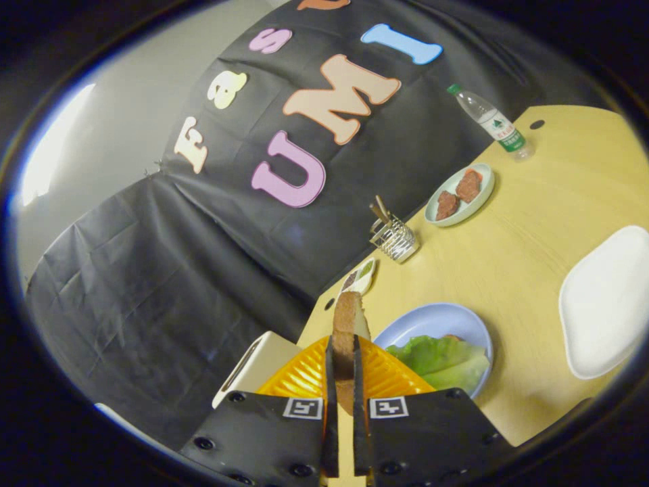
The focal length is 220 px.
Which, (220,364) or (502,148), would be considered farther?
(220,364)

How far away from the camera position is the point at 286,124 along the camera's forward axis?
818 mm

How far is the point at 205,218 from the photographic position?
1175mm

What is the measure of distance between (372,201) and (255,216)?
615 millimetres

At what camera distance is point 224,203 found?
3.834 feet

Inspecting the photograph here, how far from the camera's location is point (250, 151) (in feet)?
3.129

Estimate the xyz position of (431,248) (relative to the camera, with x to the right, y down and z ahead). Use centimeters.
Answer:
(23.4, 1.1, 44.6)

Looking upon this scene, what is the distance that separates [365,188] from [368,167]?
0.099 metres

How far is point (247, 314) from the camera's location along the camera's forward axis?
3.118 feet

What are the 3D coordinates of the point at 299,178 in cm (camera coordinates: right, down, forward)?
(-11.3, -32.9, 93.7)

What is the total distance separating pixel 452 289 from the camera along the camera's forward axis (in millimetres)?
291

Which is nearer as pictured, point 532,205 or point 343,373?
point 343,373

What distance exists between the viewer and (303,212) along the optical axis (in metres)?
1.014

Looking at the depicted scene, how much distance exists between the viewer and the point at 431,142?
0.654 metres

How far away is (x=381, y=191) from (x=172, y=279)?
1035mm

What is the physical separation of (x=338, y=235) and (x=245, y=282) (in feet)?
1.762

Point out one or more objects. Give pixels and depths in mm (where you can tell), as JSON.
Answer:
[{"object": "pale blue plate", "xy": [443, 317], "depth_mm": 247}, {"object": "white toaster", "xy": [253, 368], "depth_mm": 291}, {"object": "wooden table", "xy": [517, 257], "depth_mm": 209}, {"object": "empty white tray", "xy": [609, 301]}, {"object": "water bottle", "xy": [491, 122]}]

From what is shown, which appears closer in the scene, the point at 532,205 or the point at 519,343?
the point at 519,343
